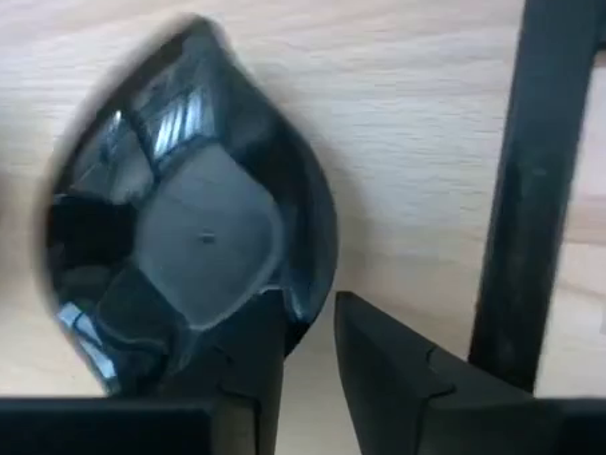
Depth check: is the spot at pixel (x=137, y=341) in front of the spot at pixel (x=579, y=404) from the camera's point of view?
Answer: no
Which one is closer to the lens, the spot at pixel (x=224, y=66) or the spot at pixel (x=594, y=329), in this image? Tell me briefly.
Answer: The spot at pixel (x=224, y=66), it seems.
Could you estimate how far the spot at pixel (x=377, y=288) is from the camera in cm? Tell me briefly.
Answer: 12.1 centimetres or so.
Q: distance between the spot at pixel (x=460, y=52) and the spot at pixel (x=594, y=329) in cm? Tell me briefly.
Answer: Approximately 19.0 centimetres.
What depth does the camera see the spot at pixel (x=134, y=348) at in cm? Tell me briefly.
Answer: Around 11.9 centimetres.
